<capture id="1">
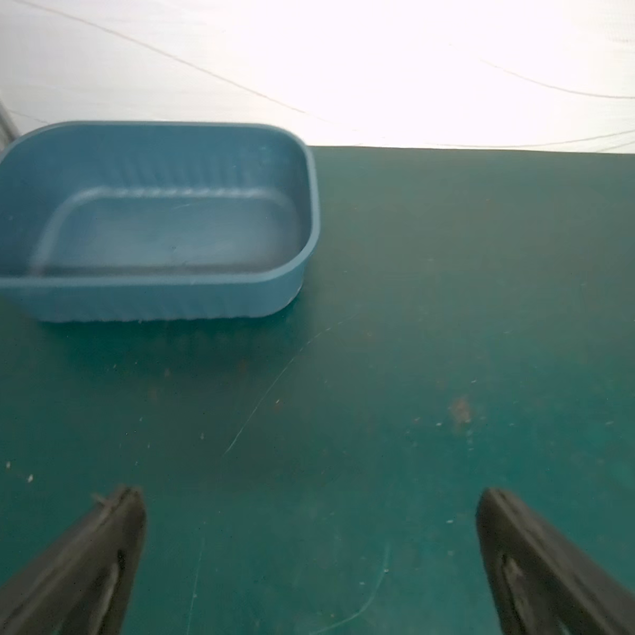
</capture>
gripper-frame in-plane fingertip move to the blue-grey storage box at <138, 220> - 15.9 cm to the left, 0.7 cm up
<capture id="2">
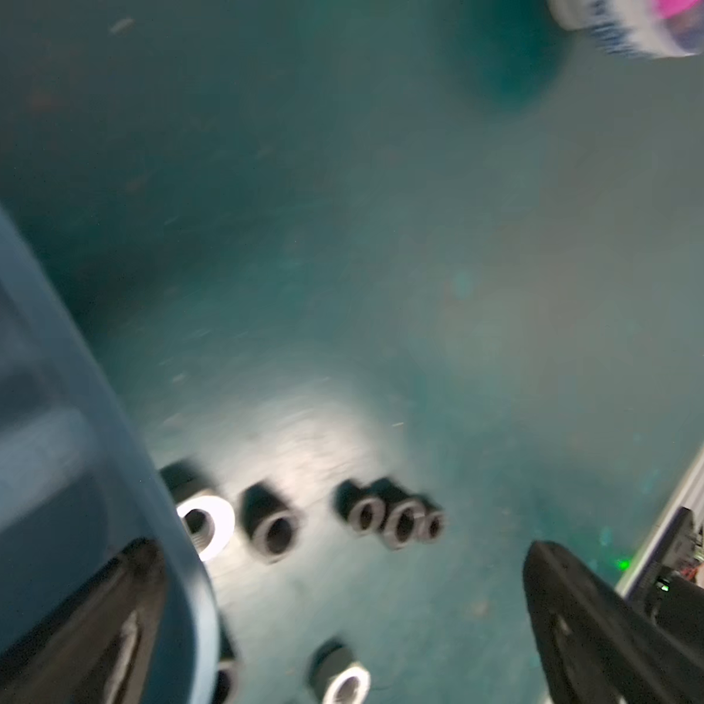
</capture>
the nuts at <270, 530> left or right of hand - left
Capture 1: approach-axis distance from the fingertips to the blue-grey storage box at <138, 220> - 26.4 cm
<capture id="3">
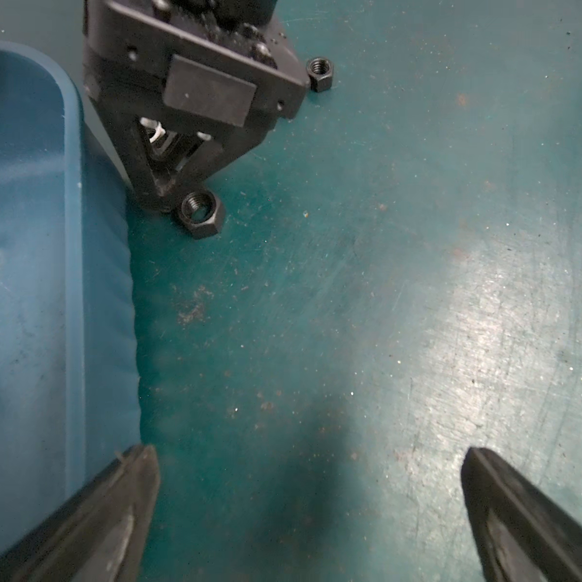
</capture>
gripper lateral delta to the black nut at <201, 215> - 6.3 cm to the left
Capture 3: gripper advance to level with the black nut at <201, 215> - 12.2 cm
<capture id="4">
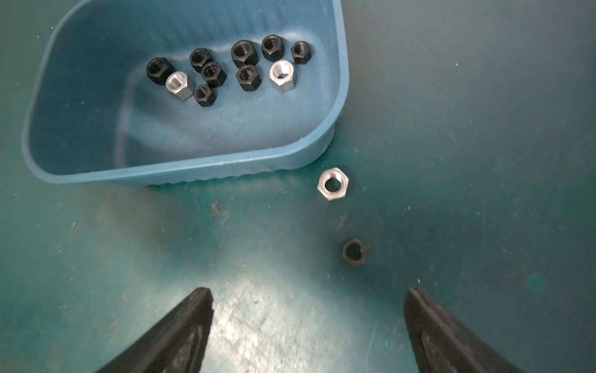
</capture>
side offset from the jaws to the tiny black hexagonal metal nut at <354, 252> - 4.1 cm to the right
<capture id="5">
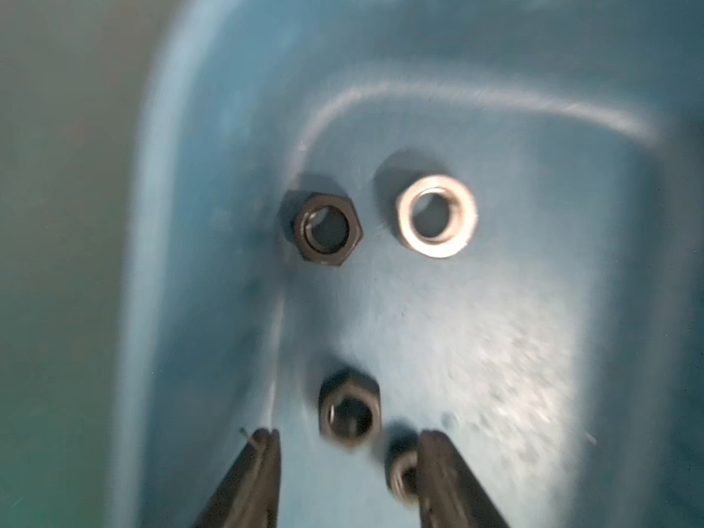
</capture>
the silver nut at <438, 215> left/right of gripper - right
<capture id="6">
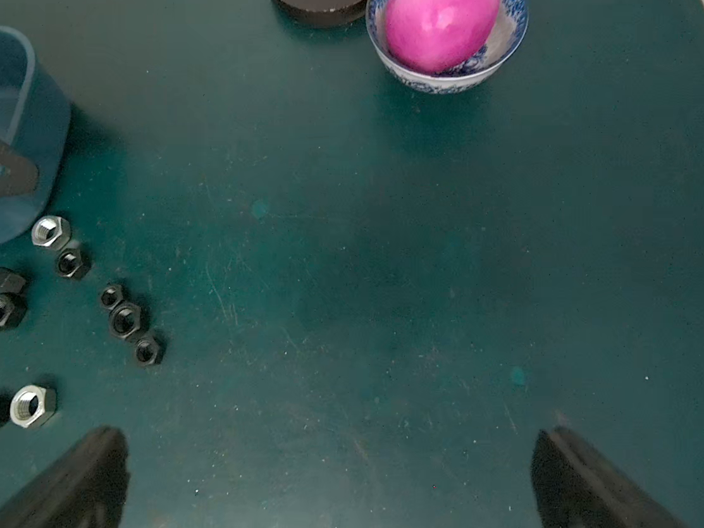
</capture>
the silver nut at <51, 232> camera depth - 34.3 cm
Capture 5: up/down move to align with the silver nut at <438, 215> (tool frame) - 3.8 cm up
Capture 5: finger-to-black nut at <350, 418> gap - 3.4 cm
